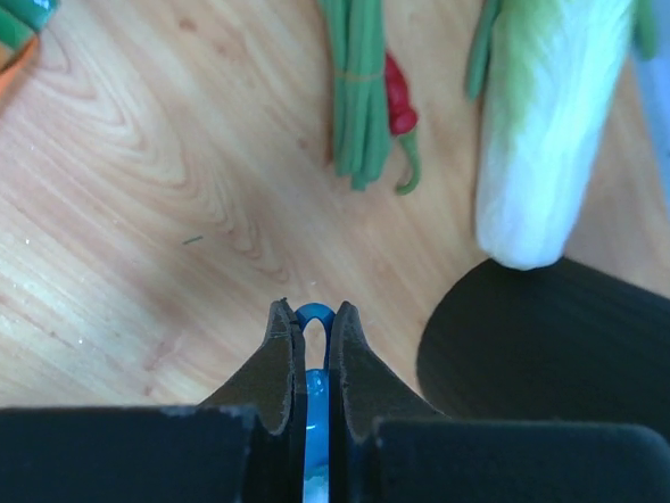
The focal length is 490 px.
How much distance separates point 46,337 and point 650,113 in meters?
0.515

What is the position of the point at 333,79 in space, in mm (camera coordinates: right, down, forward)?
(-1, -108, 310)

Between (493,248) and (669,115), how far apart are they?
0.239 meters

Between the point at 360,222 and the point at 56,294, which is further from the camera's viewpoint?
the point at 360,222

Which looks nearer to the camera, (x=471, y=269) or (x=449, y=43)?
(x=449, y=43)

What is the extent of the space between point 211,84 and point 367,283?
0.184m

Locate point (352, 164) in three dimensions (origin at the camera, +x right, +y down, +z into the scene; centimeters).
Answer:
(1.0, -5.3, 29.9)

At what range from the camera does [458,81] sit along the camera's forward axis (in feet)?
1.129

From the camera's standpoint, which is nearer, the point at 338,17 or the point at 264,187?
the point at 338,17

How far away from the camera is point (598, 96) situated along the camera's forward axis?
11.70 inches

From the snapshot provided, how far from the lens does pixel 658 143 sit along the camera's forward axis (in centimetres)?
46.3

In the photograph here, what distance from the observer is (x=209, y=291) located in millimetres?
333

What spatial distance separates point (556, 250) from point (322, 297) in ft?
0.559

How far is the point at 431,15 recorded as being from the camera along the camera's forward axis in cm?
31.8

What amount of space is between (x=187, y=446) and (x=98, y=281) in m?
0.303

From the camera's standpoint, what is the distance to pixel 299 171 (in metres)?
0.325

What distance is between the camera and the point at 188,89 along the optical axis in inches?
11.02

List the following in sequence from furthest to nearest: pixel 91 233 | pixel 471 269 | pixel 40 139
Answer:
1. pixel 471 269
2. pixel 91 233
3. pixel 40 139

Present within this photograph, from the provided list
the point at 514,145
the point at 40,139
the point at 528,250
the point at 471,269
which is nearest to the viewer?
the point at 40,139

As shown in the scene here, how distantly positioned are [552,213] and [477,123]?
86mm

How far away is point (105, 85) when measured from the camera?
0.263 metres

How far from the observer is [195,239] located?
0.315 metres

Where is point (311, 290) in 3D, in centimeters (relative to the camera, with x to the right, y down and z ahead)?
(-1.8, 2.9, 36.3)
